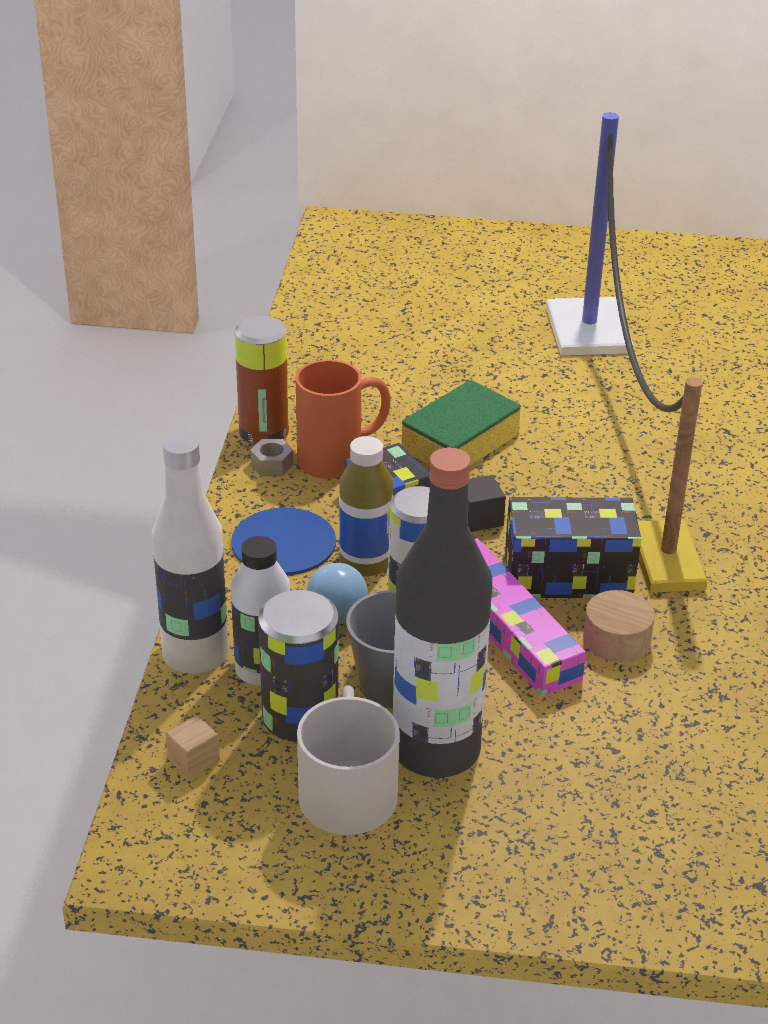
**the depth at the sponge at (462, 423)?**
Approx. 1.76 metres

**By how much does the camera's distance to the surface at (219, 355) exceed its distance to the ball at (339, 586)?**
Approx. 1.90 metres

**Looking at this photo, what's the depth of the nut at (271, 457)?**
Approx. 1.74 metres

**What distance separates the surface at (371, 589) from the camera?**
Approx. 1.61 metres

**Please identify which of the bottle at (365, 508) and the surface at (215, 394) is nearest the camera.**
The bottle at (365, 508)

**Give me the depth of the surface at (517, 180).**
Approx. 2.17 metres

